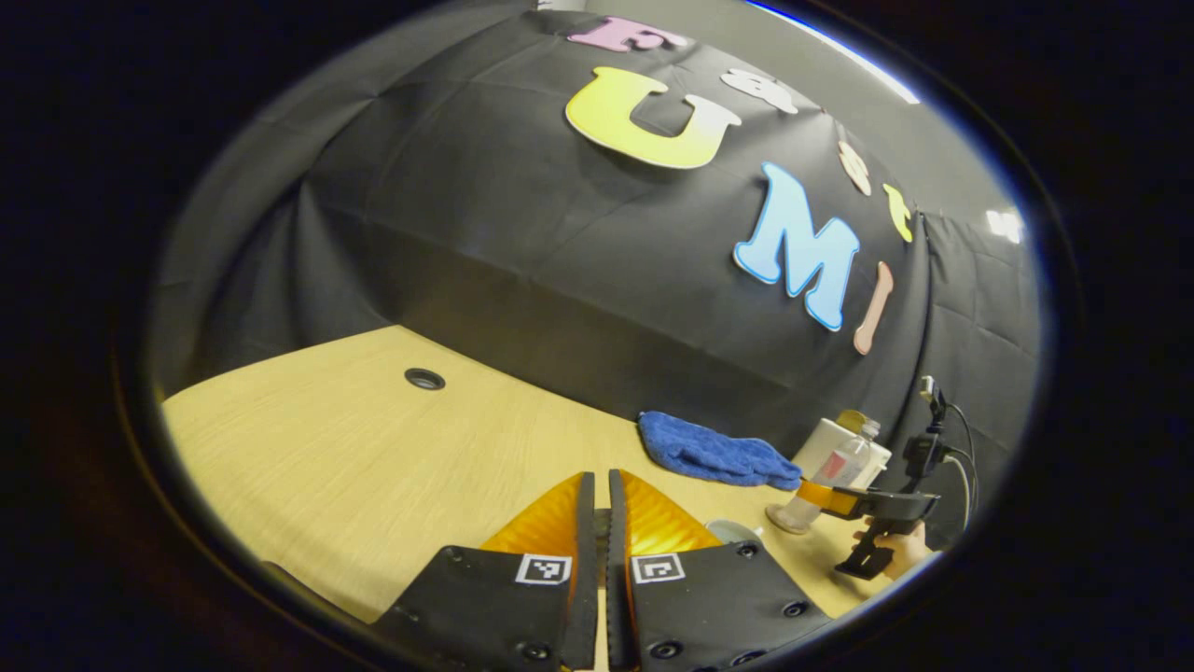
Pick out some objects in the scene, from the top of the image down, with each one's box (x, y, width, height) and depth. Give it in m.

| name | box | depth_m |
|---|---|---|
| blue letter M | [733, 162, 127, 169] | 0.501 |
| blue towel | [638, 412, 163, 78] | 0.413 |
| white box | [791, 418, 101, 71] | 0.547 |

